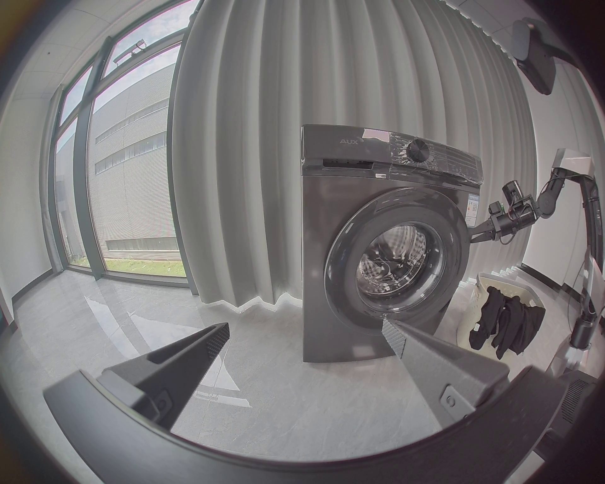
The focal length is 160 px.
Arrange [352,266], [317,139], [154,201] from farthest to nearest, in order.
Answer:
[154,201] > [352,266] > [317,139]

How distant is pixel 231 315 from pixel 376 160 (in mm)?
1013

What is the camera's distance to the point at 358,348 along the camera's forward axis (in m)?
0.55

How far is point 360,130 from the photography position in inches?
13.03

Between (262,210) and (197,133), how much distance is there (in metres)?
0.54

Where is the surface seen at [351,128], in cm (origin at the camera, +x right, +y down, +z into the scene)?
(11.7, -26.8, 33.1)

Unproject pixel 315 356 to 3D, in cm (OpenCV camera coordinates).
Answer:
(5.3, 46.1, 57.4)

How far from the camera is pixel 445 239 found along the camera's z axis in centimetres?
38.3

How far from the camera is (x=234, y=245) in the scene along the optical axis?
826 millimetres

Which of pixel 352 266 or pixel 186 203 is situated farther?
pixel 186 203

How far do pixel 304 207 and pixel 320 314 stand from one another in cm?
33.5

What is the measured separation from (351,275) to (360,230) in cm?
12.4

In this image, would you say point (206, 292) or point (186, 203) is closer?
point (186, 203)

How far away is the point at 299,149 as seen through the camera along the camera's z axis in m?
0.69

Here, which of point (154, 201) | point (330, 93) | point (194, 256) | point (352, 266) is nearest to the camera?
point (352, 266)

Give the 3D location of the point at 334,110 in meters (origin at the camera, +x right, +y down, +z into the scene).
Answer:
(0.158, -0.647, 0.665)

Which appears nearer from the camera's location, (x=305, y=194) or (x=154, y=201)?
(x=305, y=194)

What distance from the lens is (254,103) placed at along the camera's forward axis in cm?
59.9

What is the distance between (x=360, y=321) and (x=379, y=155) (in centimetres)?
47.0

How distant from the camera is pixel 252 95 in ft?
1.93

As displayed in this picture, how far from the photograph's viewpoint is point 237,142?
69.8 centimetres

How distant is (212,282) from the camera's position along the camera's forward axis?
92.0 cm

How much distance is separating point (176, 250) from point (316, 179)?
130.6 cm
